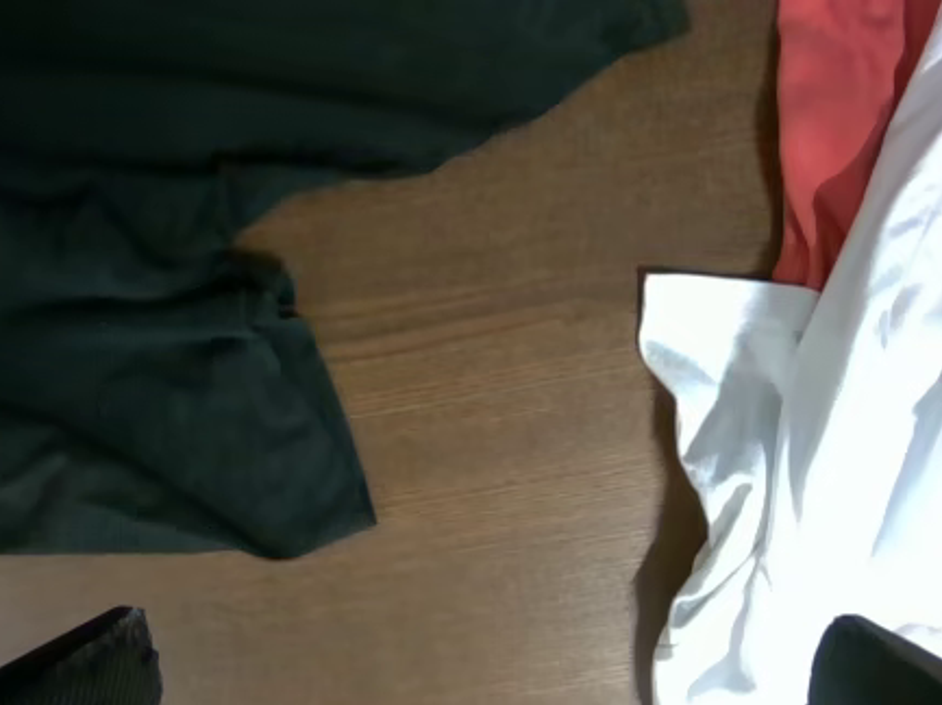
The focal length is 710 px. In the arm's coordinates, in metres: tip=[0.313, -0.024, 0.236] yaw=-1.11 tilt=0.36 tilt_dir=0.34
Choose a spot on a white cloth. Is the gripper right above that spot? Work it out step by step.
White cloth: at (897, 403)
Going straight down, the gripper lands at: (463, 427)
Error right in the image ≈ 0.204 m
Error up in the image ≈ 0.014 m
Image right, in the arm's axes = (cos(yaw), sin(yaw)) = (cos(-1.11), sin(-1.11)) = (0.445, -0.896)
Image up, in the arm's axes = (-sin(yaw), cos(yaw)) = (0.896, 0.445)
Move = error right × image right + error up × image up = 0.204 × (0.445, -0.896) + 0.014 × (0.896, 0.445) = (0.103, -0.177) m
Target = tip + move = (0.313, -0.024) + (0.103, -0.177) = (0.416, -0.201) m
Length of the move = √(0.103² + (-0.177)²) = 0.205 m
Lined up (within 0.02 m)? 0.205 ≥ 0.02, so no
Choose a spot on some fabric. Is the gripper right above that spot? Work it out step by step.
Fabric: at (849, 42)
Going straight down, the gripper lands at: (463, 427)
Error right in the image ≈ 0.178 m
Error up in the image ≈ 0.181 m
Image right, in the arm's axes = (cos(yaw), sin(yaw)) = (cos(-1.11), sin(-1.11)) = (0.445, -0.896)
Image up, in the arm's axes = (-sin(yaw), cos(yaw)) = (0.896, 0.445)
Move = error right × image right + error up × image up = 0.178 × (0.445, -0.896) + 0.181 × (0.896, 0.445) = (0.241, -0.079) m
Target = tip + move = (0.313, -0.024) + (0.241, -0.079) = (0.554, -0.103) m
Length of the move = √(0.241² + (-0.079)²) = 0.254 m
Lined up (within 0.02 m)? 0.254 ≥ 0.02, so no
